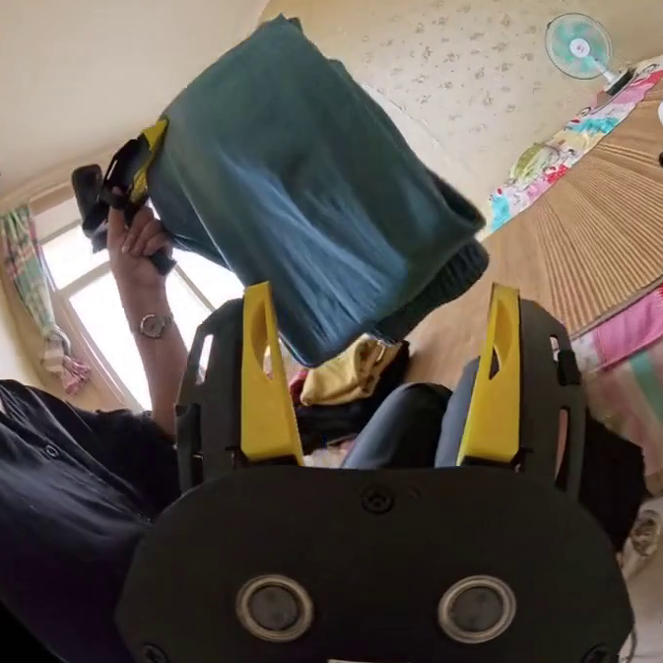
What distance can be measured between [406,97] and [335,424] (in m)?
1.81

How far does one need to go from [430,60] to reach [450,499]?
1.92 m

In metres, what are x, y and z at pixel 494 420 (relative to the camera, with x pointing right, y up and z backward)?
(0.041, -0.025, -0.062)

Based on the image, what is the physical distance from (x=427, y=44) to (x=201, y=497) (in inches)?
77.30

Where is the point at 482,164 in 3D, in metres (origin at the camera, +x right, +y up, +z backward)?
(0.900, 1.002, -1.297)

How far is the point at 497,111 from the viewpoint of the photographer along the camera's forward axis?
1036 mm

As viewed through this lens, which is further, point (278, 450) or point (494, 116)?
point (494, 116)

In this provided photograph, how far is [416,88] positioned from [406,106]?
14.0 centimetres

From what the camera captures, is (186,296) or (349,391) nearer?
(349,391)

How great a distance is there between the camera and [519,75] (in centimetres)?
81.4

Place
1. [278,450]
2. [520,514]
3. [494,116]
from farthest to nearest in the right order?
[494,116] > [278,450] > [520,514]

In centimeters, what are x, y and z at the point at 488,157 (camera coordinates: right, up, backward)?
(92.1, 102.7, -124.8)

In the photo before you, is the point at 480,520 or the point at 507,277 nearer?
the point at 480,520

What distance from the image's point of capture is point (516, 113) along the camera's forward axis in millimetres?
978

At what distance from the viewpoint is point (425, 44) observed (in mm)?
958

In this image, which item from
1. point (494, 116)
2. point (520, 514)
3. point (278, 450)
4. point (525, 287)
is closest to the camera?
point (520, 514)

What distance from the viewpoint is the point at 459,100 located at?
1114 millimetres

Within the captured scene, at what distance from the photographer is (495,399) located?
6.6 centimetres

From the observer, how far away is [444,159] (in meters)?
1.41

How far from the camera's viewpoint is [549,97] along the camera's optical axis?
80.1 cm

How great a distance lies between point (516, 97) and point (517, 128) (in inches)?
7.45

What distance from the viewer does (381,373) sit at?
74.5 centimetres

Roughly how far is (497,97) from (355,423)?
5.776 feet
